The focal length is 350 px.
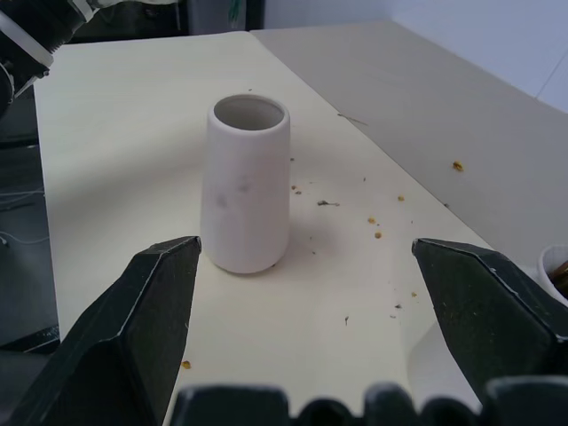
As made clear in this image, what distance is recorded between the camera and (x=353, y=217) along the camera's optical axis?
1.255ft

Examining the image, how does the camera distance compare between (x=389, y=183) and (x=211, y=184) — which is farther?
(x=389, y=183)

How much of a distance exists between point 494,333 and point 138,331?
0.069m

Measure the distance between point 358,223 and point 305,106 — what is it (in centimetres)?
24.0

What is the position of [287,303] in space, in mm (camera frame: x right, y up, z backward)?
(8, -78, -298)

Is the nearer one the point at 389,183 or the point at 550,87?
the point at 389,183

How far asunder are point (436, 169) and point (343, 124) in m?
0.145

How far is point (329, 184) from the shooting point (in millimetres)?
415

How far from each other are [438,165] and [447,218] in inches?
4.12

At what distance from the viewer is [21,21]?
0.791 ft

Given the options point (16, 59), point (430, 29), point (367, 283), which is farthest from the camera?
point (430, 29)

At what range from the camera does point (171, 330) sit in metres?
0.078

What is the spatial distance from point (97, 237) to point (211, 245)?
0.396ft

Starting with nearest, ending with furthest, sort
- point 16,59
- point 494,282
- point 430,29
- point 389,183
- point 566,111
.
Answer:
1. point 494,282
2. point 16,59
3. point 389,183
4. point 566,111
5. point 430,29

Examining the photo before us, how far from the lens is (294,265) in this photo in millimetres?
326

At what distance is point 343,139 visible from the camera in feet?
1.602

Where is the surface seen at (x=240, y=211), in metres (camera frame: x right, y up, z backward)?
(-0.028, 0.001, -0.253)

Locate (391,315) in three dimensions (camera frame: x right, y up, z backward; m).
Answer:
(0.098, -0.089, -0.303)

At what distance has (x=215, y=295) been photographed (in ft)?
0.963

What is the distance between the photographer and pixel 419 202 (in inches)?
16.38

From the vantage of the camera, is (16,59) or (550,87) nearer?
(16,59)

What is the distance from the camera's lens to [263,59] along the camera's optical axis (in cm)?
64.5

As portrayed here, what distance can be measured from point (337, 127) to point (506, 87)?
42.4 cm
